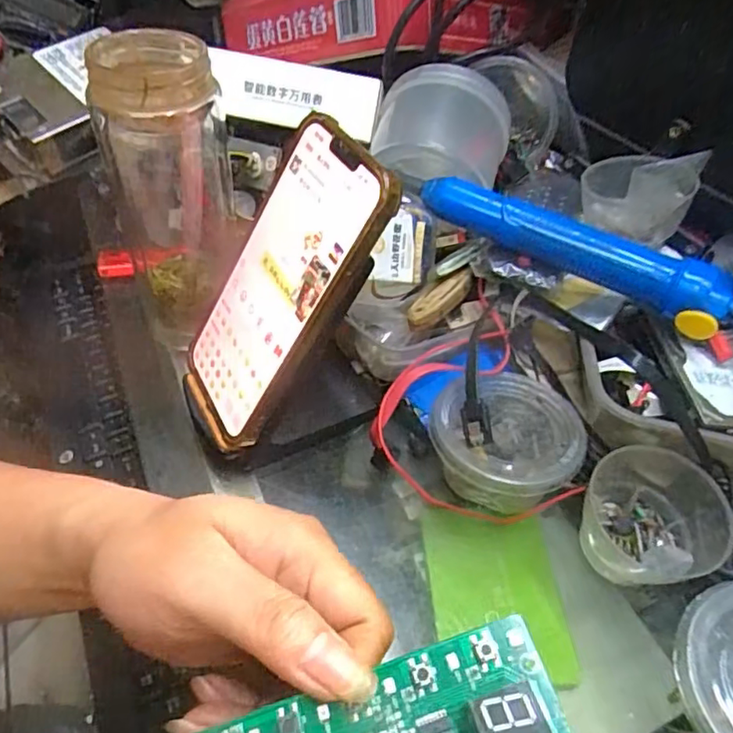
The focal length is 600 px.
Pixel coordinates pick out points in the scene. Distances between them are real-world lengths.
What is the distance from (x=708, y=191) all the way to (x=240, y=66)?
0.301 metres

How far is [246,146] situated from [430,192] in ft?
0.476

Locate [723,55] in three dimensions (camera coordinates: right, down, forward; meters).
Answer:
(0.204, -0.178, 0.342)

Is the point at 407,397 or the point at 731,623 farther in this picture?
the point at 407,397

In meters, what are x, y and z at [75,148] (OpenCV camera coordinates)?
(-0.241, -0.181, 0.496)

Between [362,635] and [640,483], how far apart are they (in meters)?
0.191

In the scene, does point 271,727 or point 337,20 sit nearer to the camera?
point 271,727

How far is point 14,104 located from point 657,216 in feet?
1.597

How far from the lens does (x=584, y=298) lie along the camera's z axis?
0.359 metres

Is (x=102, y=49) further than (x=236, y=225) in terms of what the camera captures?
No

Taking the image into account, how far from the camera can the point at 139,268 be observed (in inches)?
17.27

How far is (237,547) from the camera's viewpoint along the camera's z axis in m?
0.213

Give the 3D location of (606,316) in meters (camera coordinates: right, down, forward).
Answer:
(0.138, -0.029, 0.343)

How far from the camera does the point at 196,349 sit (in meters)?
0.350

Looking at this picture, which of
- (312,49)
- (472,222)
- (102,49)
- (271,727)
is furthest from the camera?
(312,49)

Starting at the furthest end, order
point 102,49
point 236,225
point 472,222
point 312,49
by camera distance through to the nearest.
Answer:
point 312,49 → point 236,225 → point 472,222 → point 102,49

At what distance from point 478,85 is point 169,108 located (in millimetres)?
185

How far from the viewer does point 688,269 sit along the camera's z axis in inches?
12.07

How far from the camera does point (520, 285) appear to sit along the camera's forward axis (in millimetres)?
347

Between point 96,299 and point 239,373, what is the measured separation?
0.317 m

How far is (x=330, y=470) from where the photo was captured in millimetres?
347

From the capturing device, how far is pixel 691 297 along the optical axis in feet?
1.017

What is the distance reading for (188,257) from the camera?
402 mm
